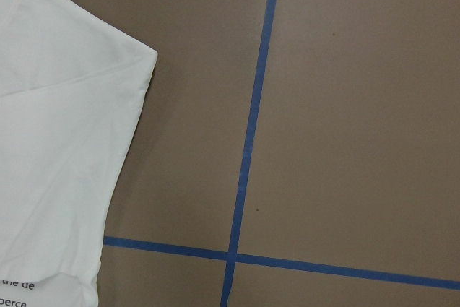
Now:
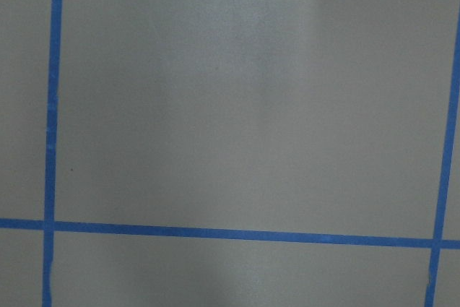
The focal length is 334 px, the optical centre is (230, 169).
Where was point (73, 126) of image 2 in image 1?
[262, 173]
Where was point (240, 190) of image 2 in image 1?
[399, 238]
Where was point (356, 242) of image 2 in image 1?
out of view
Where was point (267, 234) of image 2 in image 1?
[418, 279]
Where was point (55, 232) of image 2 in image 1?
[236, 263]
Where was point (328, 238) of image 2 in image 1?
out of view
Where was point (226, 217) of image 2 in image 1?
[384, 262]
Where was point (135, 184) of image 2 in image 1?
[309, 226]
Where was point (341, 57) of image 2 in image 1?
out of view
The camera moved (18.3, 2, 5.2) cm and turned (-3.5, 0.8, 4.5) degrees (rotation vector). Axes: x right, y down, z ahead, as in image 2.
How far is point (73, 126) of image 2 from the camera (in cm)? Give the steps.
Match in image 1: (262, 173)
Lens distortion: small
Corrected for the turn = (262, 173) rotated by (3.5, -0.8, -4.5) degrees = (257, 150)
Disparity in x = 257 − 73 = 184 px
Pixels from centre = 257 − 230 = 27 px
Depth = (focal length × move right − pixels from centre × move ahead) ÷ disparity = (334 × 18.3 − 27 × 5.2) ÷ 184 = (6112.2 − 140.4) ÷ 184 = 5971.8 ÷ 184 = 32.5 cm
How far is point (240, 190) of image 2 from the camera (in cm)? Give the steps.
Match in image 1: (399, 238)
Lens distortion: small
Corrected for the turn = (399, 238) rotated by (3.5, -0.8, -4.5) degrees = (396, 204)
Disparity in x = 396 − 240 = 156 px
Pixels from centre = 396 − 230 = 166 px
Depth = (focal length × move right − pixels from centre × move ahead) ÷ disparity = (334 × 18.3 − 166 × 5.2) ÷ 156 = (6112.2 − 863.2) ÷ 156 = 5249 ÷ 156 = 33.6 cm
